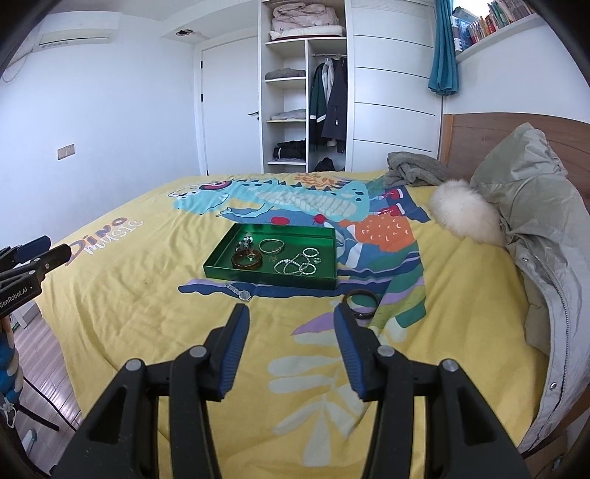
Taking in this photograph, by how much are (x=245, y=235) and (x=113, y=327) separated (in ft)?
1.425

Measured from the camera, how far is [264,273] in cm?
47.4

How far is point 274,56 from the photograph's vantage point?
1.524m

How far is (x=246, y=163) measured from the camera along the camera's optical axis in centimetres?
248.6

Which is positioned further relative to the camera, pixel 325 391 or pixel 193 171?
pixel 193 171

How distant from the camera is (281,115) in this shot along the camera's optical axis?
1794mm

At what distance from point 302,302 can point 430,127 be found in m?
1.667

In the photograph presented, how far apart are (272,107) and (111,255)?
1818 millimetres

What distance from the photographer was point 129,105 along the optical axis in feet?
4.628

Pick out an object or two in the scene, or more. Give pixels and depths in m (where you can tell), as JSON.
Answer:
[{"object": "silver watch", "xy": [240, 292], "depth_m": 0.460}, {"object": "dark bangle", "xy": [362, 299]}, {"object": "green tray", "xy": [269, 273], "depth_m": 0.472}, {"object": "grey-green coat", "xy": [535, 228]}, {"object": "amber bangle", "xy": [247, 260]}, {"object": "grey blanket", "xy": [413, 170], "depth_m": 0.810}]

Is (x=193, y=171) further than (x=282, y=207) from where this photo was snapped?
Yes

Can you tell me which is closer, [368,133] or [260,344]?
[260,344]

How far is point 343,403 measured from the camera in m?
0.245

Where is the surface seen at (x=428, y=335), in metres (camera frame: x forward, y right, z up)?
(0.257, 0.190, -0.122)

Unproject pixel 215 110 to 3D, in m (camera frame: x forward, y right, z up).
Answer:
(2.230, -0.913, 1.648)

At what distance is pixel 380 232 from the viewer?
0.618 meters

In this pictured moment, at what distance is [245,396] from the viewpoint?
0.880 ft

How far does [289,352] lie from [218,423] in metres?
0.160
